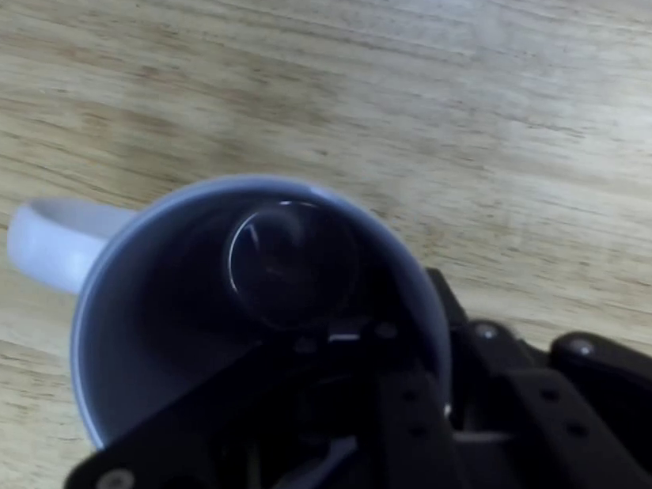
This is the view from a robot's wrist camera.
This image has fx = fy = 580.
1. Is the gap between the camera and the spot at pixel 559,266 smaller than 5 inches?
no
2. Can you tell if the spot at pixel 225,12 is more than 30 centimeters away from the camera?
no
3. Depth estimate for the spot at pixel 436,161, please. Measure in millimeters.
248 millimeters
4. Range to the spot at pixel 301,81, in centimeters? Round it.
24 centimeters
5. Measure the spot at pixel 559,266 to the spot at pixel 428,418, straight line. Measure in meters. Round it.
0.18 meters
